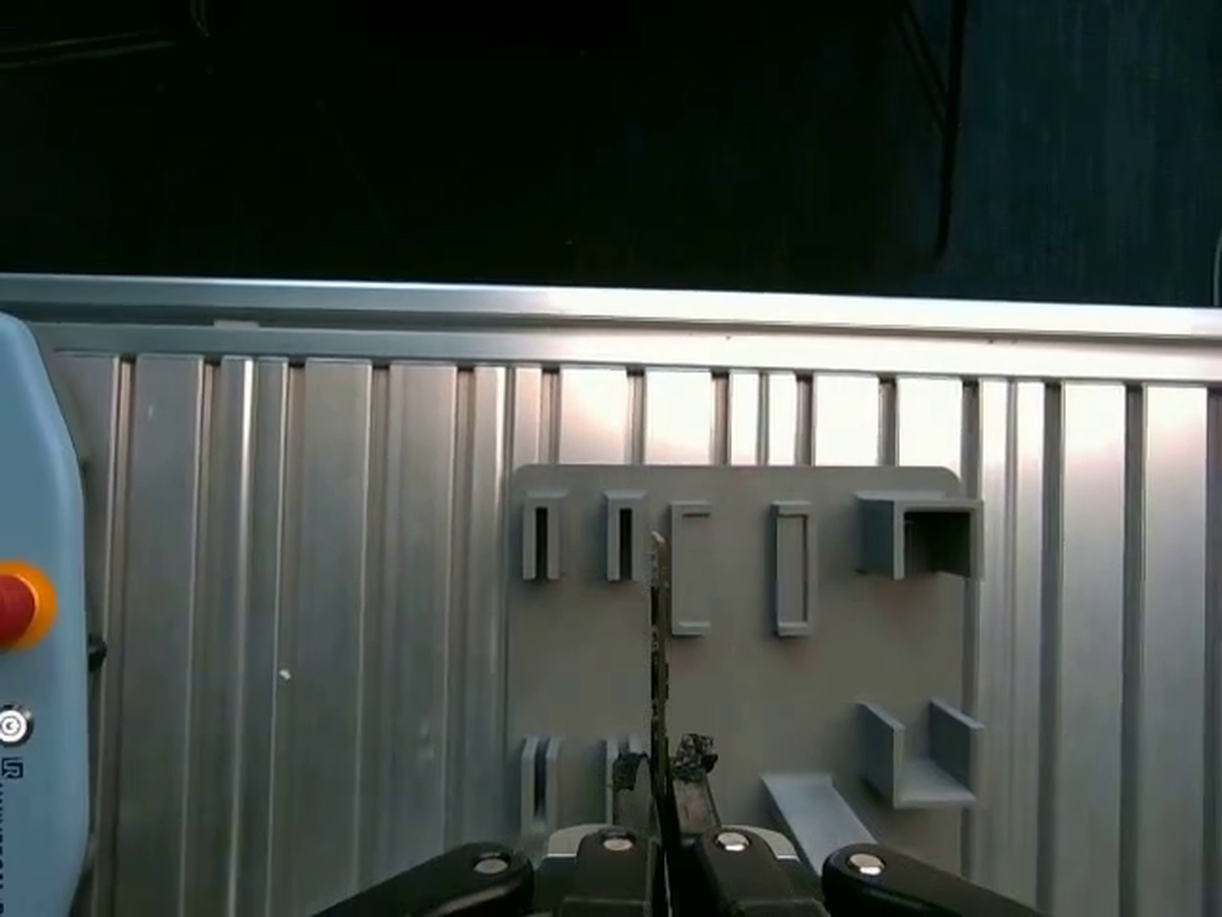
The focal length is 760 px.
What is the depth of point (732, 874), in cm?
10.4
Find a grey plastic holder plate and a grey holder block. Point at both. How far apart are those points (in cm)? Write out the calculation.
Grey plastic holder plate: at (816, 658), depth ≈ 34.6 cm
Grey holder block: at (944, 539), depth ≈ 33.5 cm
Difference across the image ≈ 7.7 cm
Depth difference = 34.6 − 33.5 = 1.1 cm
Distance = √(difference across the image² + depth difference²) = √(7.7² + 1.1²) = 7.8 cm
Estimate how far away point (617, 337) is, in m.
0.356
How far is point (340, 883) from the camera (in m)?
0.347
